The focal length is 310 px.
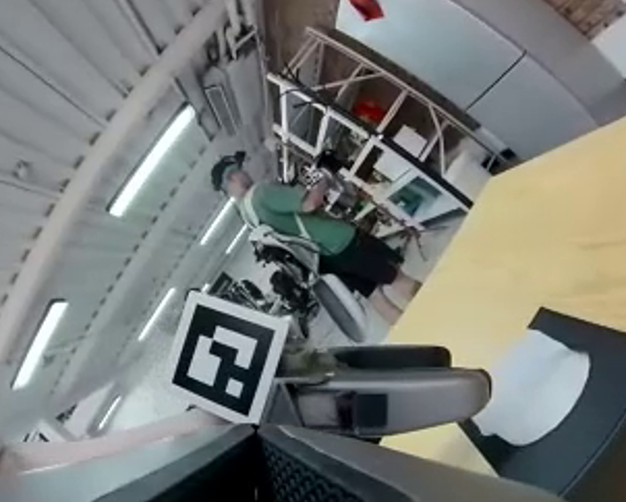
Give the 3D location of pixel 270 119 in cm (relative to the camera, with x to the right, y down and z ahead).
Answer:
(-59.7, -198.7, 454.8)

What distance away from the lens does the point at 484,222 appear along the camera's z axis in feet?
1.882

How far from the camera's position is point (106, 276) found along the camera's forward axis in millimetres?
3624

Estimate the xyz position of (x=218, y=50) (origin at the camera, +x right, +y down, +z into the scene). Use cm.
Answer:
(-88.5, -204.0, 280.9)

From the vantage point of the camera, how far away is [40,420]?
3.183m

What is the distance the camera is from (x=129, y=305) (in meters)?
4.359

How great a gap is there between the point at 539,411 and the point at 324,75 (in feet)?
11.070

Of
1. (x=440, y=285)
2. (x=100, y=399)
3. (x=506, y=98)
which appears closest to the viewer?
(x=440, y=285)

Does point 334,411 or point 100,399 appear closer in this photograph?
point 334,411

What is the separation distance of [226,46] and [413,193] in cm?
236.4

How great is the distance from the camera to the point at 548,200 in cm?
41.7

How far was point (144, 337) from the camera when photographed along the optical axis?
429.0cm

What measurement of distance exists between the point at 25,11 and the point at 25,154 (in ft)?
3.139

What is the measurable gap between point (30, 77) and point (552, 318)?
7.867ft

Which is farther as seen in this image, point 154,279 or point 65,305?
point 154,279

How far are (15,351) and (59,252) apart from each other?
1.291 m

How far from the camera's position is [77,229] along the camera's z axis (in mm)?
2556

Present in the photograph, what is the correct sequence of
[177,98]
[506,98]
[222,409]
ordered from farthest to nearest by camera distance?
[177,98] → [506,98] → [222,409]

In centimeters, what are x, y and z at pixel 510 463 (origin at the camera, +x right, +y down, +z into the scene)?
(13.0, 13.0, 16.3)

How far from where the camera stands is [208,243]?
480.6 centimetres

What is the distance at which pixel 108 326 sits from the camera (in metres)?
4.201

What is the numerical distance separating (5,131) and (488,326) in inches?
96.23

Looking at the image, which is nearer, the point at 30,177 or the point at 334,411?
the point at 334,411
